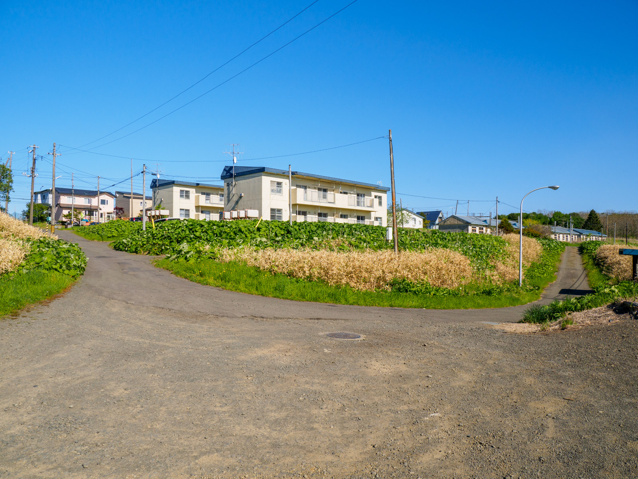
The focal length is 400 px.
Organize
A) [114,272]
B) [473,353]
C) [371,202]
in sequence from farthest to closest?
[371,202] → [114,272] → [473,353]

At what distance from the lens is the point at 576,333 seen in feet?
23.5

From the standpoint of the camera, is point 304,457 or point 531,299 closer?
point 304,457

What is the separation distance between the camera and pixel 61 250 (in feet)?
47.9

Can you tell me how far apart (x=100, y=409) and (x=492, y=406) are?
4.22 m

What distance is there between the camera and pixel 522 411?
4270mm

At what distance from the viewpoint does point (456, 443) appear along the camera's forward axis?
12.0 feet

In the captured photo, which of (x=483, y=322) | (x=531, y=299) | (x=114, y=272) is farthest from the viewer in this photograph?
(x=531, y=299)

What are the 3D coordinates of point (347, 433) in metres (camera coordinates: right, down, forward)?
(0.27, 1.85, 3.86)

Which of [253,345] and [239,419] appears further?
[253,345]

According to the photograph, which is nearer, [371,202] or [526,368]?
[526,368]

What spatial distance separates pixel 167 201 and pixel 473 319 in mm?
47298

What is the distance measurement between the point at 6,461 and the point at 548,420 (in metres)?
4.93

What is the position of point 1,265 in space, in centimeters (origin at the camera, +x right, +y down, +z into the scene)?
(-895, 73, 1137)

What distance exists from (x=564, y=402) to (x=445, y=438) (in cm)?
169

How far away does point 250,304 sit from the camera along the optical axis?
1169cm

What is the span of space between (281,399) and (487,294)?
16237 millimetres

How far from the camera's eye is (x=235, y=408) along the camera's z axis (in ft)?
14.2

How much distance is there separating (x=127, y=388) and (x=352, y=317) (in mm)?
6535

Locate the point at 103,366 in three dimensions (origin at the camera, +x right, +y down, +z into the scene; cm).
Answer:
(-300, 177, 561)

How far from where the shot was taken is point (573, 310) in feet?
29.3

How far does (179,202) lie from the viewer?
51500mm

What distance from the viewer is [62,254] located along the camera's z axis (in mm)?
14250
